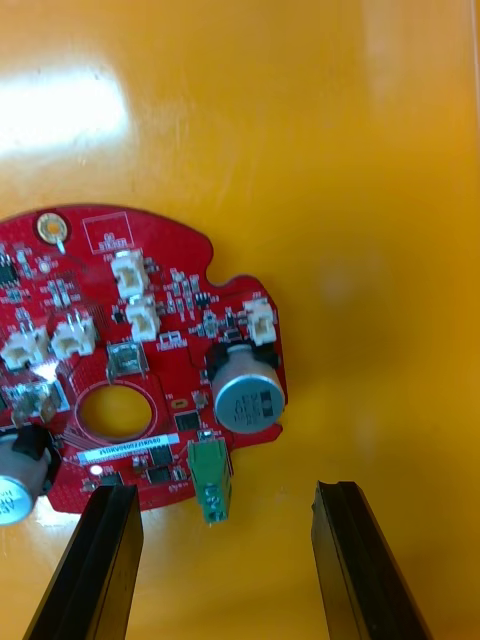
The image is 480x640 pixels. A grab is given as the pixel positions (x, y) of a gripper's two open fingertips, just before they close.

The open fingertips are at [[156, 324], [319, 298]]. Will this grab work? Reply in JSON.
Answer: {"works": false, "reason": "slips"}

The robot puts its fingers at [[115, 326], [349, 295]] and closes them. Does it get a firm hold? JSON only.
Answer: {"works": false, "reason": "slips"}

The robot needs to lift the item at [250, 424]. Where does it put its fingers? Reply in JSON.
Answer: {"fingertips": [[160, 363], [316, 348]]}

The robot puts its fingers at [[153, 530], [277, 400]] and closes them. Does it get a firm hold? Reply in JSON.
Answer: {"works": false, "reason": "blocked"}

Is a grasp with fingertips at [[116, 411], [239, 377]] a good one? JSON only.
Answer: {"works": false, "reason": "misses"}

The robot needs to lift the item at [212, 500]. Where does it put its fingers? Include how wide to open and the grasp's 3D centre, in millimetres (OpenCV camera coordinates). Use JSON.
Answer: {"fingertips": [[157, 488], [266, 454]], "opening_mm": 32, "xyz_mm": [-5, 46, 111]}

